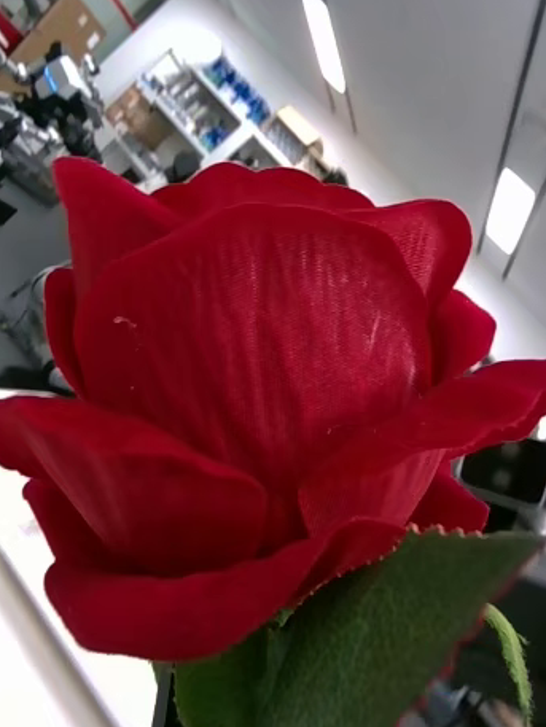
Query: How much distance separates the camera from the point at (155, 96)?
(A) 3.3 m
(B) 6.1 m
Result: (B)
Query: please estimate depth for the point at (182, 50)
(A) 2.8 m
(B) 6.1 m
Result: (B)
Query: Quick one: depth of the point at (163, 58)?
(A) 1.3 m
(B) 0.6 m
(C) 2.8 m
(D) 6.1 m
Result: (D)
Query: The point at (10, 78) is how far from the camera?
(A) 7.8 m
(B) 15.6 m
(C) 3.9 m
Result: (C)
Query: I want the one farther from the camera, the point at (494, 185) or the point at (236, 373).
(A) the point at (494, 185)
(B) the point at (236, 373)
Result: (A)
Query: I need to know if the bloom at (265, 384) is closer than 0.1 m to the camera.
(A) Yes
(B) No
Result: (A)
